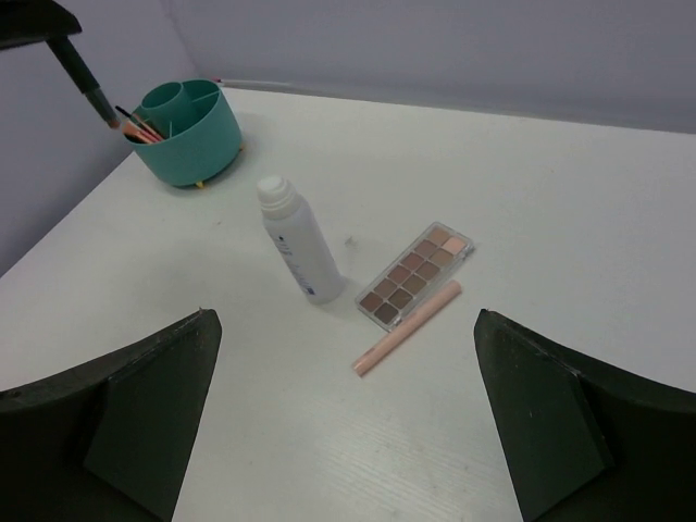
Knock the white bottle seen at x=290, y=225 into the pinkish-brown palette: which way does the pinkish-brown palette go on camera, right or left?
right
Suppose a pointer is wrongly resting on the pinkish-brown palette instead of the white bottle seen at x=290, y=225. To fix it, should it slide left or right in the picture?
left
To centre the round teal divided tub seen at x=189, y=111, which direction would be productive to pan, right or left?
left
